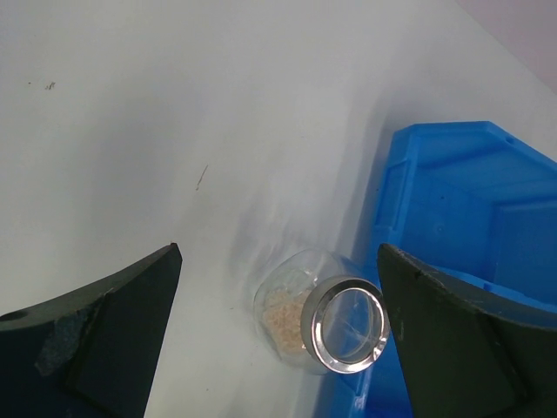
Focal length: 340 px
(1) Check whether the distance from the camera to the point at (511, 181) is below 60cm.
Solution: yes
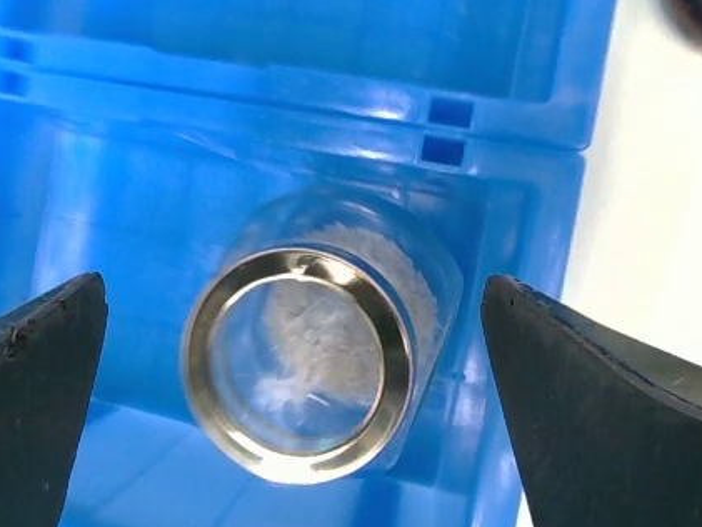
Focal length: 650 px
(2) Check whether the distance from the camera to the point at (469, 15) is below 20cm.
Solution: no
